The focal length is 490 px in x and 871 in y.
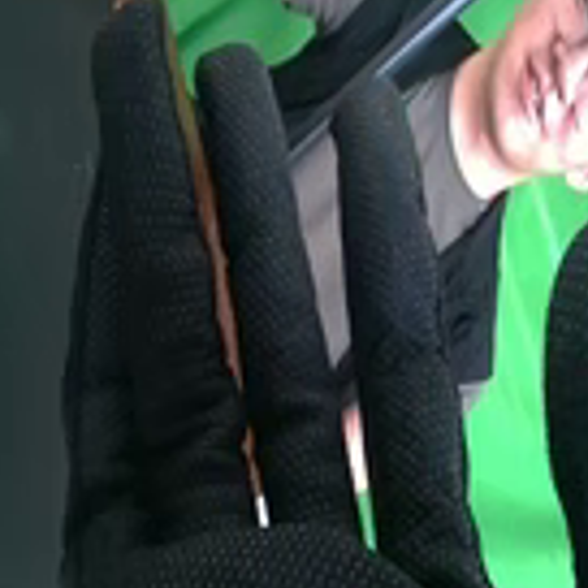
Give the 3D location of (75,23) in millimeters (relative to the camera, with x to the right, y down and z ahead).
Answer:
(-166, -115, 364)

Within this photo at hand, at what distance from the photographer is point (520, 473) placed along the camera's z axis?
4.713 feet

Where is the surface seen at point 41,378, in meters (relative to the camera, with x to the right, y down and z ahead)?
(-0.128, 0.024, 0.241)

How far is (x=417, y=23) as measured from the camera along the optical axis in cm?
52.4

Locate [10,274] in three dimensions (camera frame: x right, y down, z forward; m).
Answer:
(-0.144, -0.006, 0.242)

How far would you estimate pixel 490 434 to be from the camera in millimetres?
1444

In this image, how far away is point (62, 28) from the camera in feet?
1.13

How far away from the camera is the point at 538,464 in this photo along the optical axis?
142.5 centimetres

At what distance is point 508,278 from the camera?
1.41 meters

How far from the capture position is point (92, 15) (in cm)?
39.5

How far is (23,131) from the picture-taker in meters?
0.28

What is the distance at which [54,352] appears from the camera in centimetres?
25.5
